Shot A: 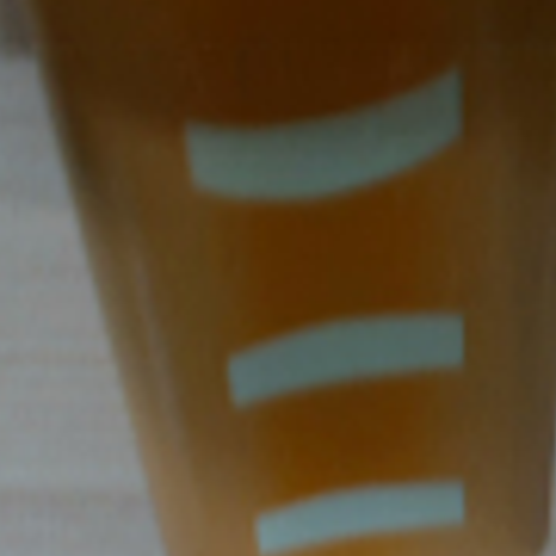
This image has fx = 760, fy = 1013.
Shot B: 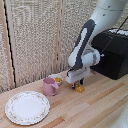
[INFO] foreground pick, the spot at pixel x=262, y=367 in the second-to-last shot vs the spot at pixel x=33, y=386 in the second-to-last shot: the spot at pixel x=262, y=367 in the second-to-last shot
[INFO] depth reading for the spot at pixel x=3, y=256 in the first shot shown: 0.094 m
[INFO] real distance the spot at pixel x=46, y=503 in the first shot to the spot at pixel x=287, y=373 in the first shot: 0.060 m
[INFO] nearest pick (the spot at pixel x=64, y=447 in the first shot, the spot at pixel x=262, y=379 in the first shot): the spot at pixel x=262, y=379 in the first shot
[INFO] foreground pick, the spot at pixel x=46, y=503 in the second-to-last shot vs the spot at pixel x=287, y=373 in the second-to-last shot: the spot at pixel x=287, y=373 in the second-to-last shot
